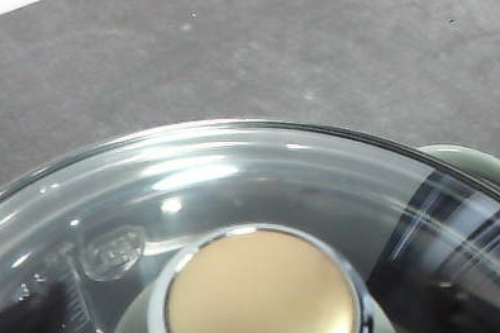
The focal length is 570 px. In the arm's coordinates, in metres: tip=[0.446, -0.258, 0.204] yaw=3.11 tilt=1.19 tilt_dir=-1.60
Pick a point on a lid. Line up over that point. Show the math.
Lid: pixel (93, 222)
Spot straight below the gripper: (246, 297)
Offset right in the picture ≈ -0.061 m
Offset up in the picture ≈ 0.075 m
Picture right, in the arm's axes = (cos(yaw), sin(yaw)) = (cos(3.11), sin(3.11)) = (-1.000, 0.032)
Picture up, in the arm's axes = (-sin(yaw), cos(yaw)) = (-0.032, -1.000)
Move = offset right * picture right + offset up * picture up = -0.061 * (-1.000, 0.032) + 0.075 * (-0.032, -1.000) = (0.059, -0.077) m
Target = tip + move = (0.446, -0.258) + (0.059, -0.077) = (0.505, -0.335) m
Distance to move = sqrt(0.059^2 + (-0.077)^2) = 0.097 m
Lined up already (within 0.02 m)? 0.097 >= 0.02, so no
